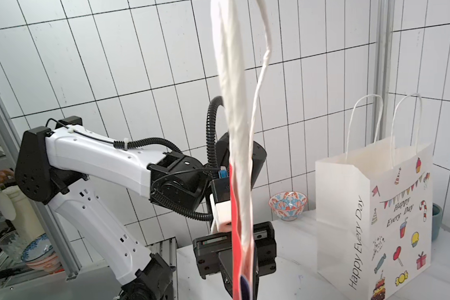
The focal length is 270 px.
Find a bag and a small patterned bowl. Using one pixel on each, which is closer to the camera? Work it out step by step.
Bag: at (372, 182), depth ≈ 43.0 cm
Small patterned bowl: at (286, 203), depth ≈ 86.3 cm
Compare the depths: 43.0 < 86.3
Answer: bag
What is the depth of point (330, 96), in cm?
81.2
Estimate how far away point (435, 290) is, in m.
0.55
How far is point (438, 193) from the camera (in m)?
0.73
